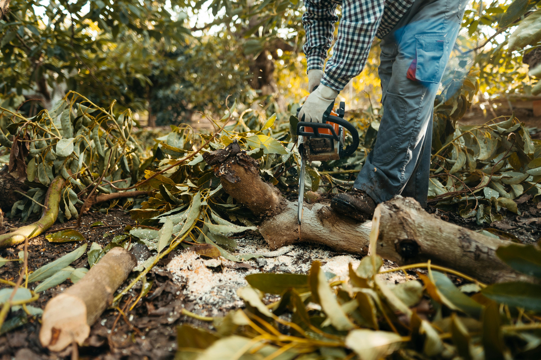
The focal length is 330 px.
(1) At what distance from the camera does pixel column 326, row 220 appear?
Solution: 1.34 m
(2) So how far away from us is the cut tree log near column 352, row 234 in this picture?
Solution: 1.29 m
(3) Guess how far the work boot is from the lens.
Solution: 1.28 m
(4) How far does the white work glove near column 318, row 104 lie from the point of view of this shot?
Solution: 1.43 m
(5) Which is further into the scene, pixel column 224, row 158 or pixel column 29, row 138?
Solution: pixel column 29, row 138
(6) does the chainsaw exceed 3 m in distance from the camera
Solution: no
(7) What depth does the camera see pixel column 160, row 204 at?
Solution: 1.55 m
